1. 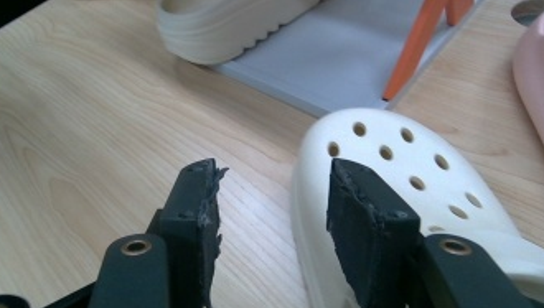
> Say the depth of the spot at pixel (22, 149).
~31.9cm
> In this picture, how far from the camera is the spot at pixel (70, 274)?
~23.4cm
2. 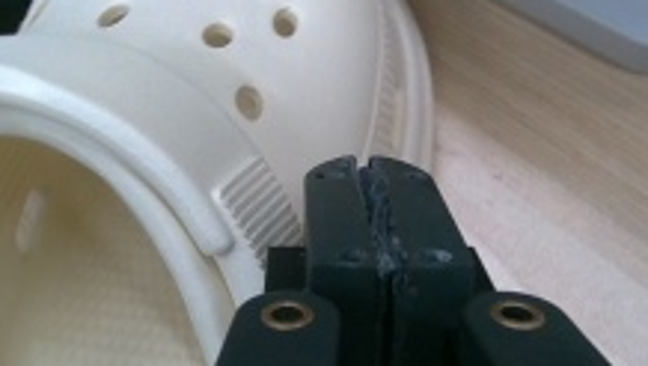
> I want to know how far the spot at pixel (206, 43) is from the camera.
~13.5cm
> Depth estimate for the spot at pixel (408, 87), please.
~18.0cm
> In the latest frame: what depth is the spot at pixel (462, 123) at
~19.2cm
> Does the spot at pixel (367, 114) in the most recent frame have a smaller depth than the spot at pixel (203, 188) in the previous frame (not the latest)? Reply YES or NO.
NO
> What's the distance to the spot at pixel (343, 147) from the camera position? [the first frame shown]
~18.9cm
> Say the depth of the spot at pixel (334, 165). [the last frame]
~10.8cm
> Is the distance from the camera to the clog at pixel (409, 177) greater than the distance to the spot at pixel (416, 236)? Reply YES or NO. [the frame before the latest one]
YES
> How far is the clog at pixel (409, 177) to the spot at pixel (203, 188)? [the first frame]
~11.9cm
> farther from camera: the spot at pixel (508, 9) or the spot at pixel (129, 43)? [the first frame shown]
the spot at pixel (129, 43)
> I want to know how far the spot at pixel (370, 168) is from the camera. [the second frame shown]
~11.0cm
